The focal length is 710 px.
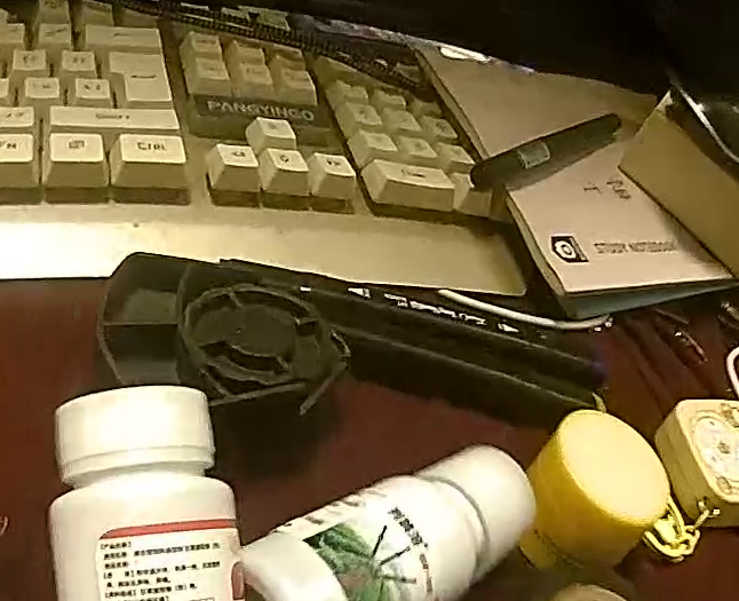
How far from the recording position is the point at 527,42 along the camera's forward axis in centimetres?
37.5

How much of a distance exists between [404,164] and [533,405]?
10.6 cm

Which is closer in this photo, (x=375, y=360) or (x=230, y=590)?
(x=230, y=590)

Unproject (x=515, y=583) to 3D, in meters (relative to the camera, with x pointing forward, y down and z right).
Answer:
(0.176, 0.072, 0.042)

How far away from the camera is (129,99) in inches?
9.51

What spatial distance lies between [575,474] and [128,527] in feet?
0.38

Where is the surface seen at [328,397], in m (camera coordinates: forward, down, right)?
(0.203, 0.028, -0.012)

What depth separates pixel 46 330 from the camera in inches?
7.26

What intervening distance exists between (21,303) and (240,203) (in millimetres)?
88

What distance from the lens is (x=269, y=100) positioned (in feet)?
0.92

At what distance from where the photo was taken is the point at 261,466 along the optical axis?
17.5 cm

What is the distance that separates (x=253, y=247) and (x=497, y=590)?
0.13 meters

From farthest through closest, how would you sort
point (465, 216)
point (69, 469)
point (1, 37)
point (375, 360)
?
point (465, 216)
point (1, 37)
point (375, 360)
point (69, 469)

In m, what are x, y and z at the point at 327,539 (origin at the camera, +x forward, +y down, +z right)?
(0.129, 0.045, -0.007)

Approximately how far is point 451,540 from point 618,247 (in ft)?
0.64

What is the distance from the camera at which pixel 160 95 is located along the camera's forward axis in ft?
0.81

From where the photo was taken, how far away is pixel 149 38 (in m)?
0.27

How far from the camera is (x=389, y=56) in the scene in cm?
33.0

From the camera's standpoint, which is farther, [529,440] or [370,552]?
[529,440]

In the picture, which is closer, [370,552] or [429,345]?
[370,552]

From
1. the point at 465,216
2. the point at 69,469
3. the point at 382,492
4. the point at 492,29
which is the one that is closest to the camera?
the point at 69,469

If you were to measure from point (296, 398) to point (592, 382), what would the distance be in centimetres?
12.6

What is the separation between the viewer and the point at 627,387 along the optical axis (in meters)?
0.27
